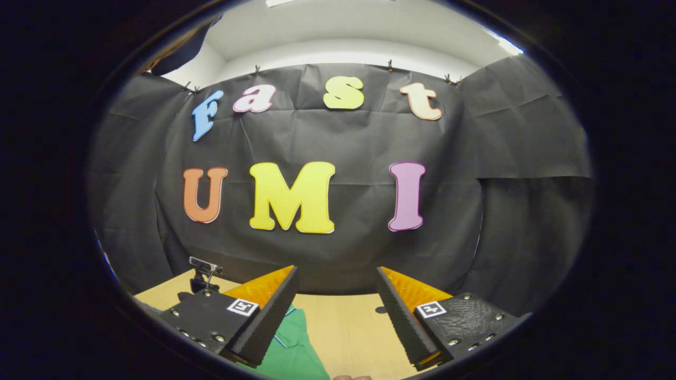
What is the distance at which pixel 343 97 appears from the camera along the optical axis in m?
0.690

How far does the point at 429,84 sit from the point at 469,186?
689 millimetres

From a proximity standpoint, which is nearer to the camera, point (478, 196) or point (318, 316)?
point (318, 316)

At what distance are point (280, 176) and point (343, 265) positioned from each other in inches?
18.84

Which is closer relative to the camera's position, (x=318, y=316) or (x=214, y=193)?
(x=318, y=316)

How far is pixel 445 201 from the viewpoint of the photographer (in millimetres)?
643

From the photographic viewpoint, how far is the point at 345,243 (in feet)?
2.054

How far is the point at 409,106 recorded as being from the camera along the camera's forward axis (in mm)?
681

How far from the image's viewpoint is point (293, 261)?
61.5 cm

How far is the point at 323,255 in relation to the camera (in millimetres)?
621

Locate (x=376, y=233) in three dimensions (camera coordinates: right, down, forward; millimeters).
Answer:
(146, 171, 632)

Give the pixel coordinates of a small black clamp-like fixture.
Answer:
[204, 274]

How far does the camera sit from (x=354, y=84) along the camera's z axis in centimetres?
69.7

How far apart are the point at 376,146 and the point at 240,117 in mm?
680

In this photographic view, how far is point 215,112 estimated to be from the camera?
2.179 ft

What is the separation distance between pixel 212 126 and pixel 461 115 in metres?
1.361

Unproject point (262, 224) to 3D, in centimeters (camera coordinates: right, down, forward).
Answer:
(-31.0, 13.8, 63.0)

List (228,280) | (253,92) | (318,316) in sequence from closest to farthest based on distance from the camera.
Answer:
(318,316) < (228,280) < (253,92)
